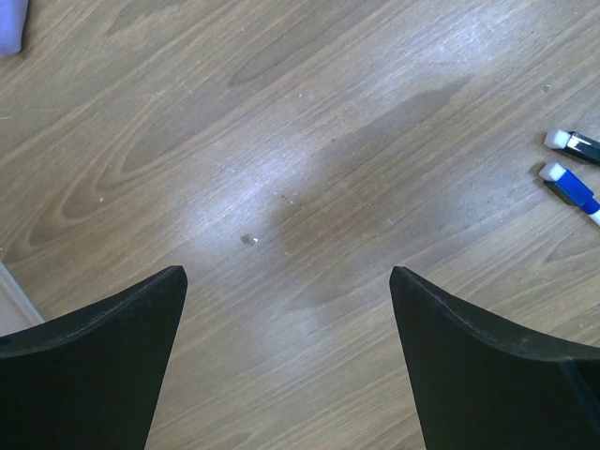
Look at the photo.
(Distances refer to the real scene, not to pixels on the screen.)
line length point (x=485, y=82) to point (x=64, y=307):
333 millimeters
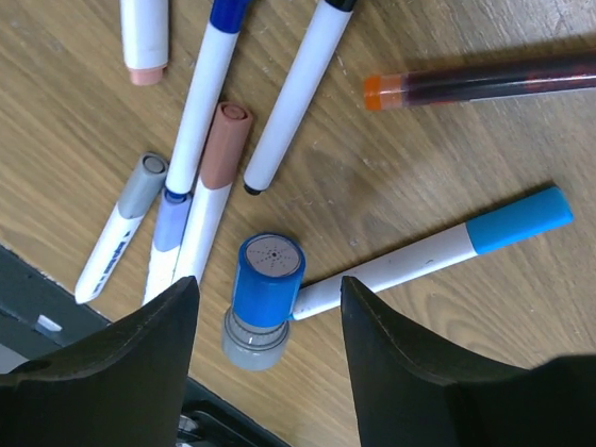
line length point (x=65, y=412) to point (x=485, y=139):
128 millimeters
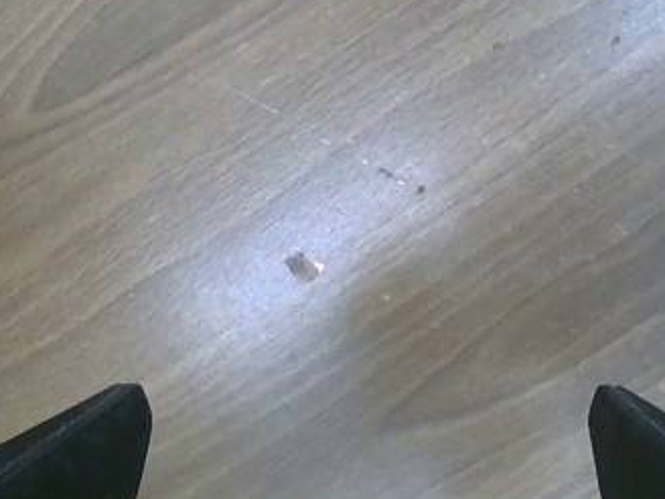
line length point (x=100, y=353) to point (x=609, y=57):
184 millimeters
